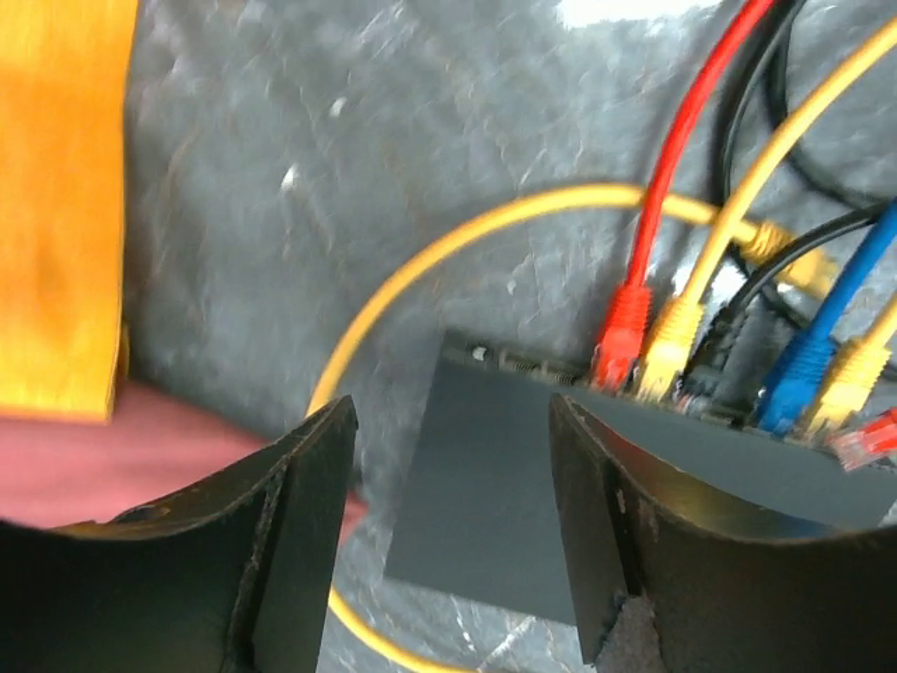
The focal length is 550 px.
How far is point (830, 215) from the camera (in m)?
0.177
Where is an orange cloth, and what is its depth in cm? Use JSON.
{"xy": [63, 48], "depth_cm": 16.5}
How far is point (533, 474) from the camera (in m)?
0.192
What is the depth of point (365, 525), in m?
0.237
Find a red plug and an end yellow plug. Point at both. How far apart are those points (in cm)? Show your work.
Red plug: at (621, 337), depth ≈ 17.7 cm
End yellow plug: at (815, 272), depth ≈ 17.5 cm
Offset across the image ≈ 6.5 cm
Depth offset = 17.7 − 17.5 = 0.2 cm
Distance = √(offset across the image² + depth offset²) = √(6.5² + 0.2²) = 6.5 cm
